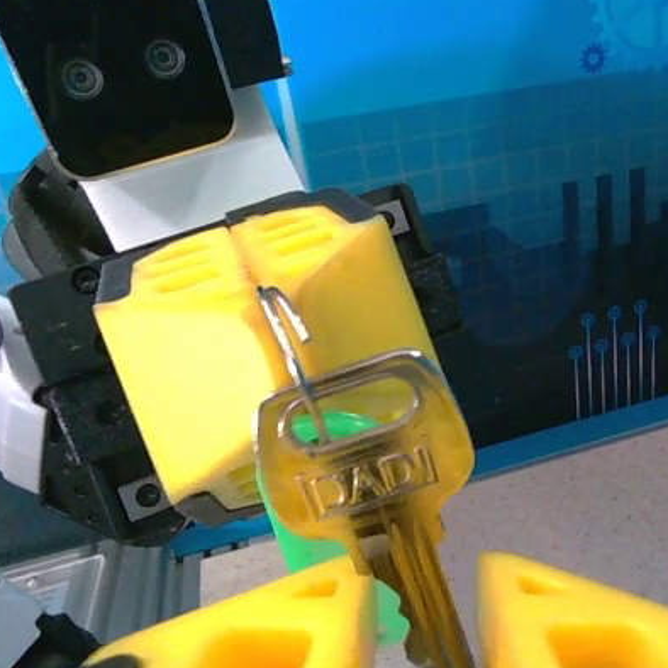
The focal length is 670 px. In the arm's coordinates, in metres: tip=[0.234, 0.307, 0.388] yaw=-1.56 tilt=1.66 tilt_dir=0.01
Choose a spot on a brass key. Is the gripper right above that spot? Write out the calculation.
Brass key: at (372, 455)
Spot straight below the gripper: (426, 585)
Gap right in the image ≈ -0.004 m
Gap up in the image ≈ -0.005 m, after correcting for the viewing angle (in raw pixels, the point is above the landing spot)
Image right, in the arm's axes = (cos(yaw), sin(yaw)) = (cos(-1.56), sin(-1.56)) = (0.011, -1.000)
Image up, in the arm's axes = (-sin(yaw), cos(yaw)) = (1.000, 0.011)
Move = gap right * image right + gap up * image up = -0.004 * (0.011, -1.000) + (-0.005) * (1.000, 0.011) = (-0.005, 0.004) m
New position = tip + move = (0.234, 0.307) + (-0.005, 0.004) = (0.229, 0.311) m
Distance to move = sqrt((-0.005)^2 + 0.004^2) = 0.006 m
Lined up (within 0.02 m)? 0.006 < 0.02, so yes
